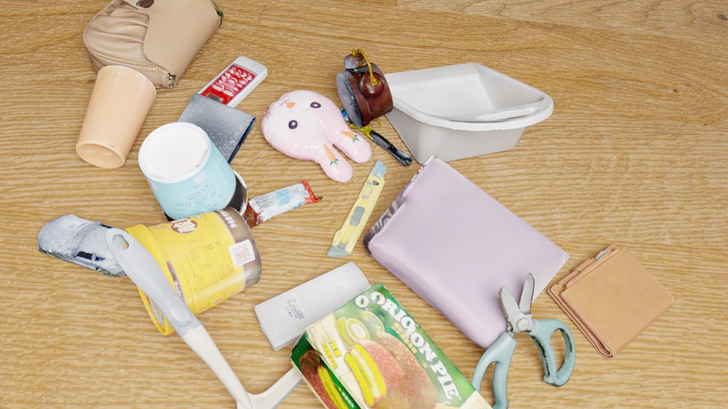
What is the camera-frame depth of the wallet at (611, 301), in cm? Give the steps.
Opposite edges: (582, 262), (641, 332)
Actual size parallel to the image plane ~ 11.6 cm
Apparent size = sqrt((641 - 582)**2 + (332 - 262)**2) = 92 px
Focal length ~ 520 px
Distance = focal length * actual size / apparent size = 520 * 11.6 / 92 = 65.6 cm
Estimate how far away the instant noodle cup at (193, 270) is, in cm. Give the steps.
Opposite edges: (139, 289), (261, 261)
Actual size parallel to the image plane ~ 13.6 cm
Apparent size = sqrt((261 - 139)**2 + (289 - 261)**2) = 125 px
Distance = focal length * actual size / apparent size = 520 * 13.6 / 125 = 56.6 cm
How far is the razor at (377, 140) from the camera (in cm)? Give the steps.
Opposite edges: (341, 112), (412, 163)
Actual size parallel to the image plane ~ 13.0 cm
Apparent size = sqrt((412 - 341)**2 + (163 - 112)**2) = 87 px
Distance = focal length * actual size / apparent size = 520 * 13.0 / 87 = 77.7 cm
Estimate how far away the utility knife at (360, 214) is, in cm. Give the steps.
Opposite edges: (385, 167), (335, 257)
Actual size parallel to the image plane ~ 13.9 cm
Apparent size = sqrt((385 - 335)**2 + (257 - 167)**2) = 103 px
Distance = focal length * actual size / apparent size = 520 * 13.9 / 103 = 70.2 cm
